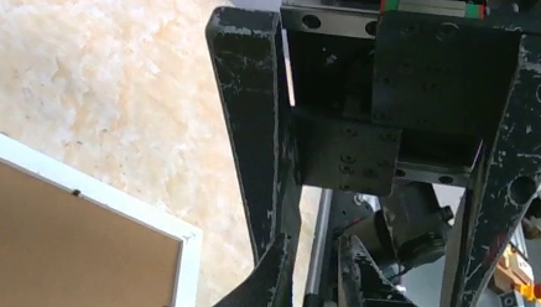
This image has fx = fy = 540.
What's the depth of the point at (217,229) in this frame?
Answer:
49.6 cm
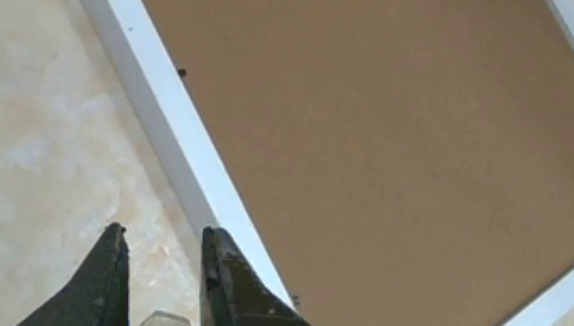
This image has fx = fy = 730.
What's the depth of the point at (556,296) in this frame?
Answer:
48.2 cm
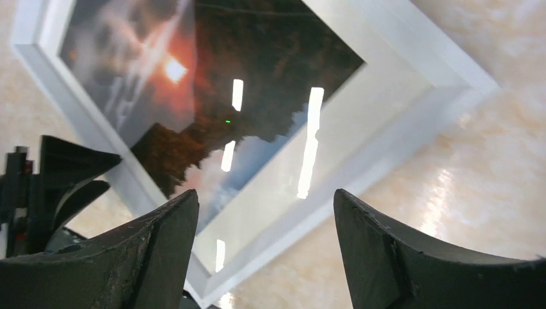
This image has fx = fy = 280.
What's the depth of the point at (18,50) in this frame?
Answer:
41.1 cm
